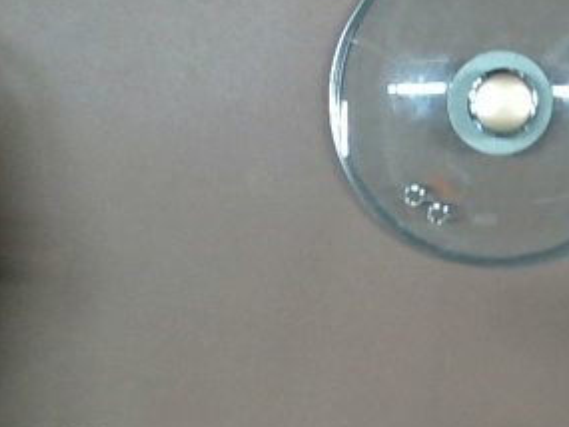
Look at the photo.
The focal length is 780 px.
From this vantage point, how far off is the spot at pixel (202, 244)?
595 mm
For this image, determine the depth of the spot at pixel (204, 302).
601 mm
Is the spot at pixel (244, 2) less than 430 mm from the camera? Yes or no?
no
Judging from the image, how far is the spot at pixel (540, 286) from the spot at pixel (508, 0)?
207 mm
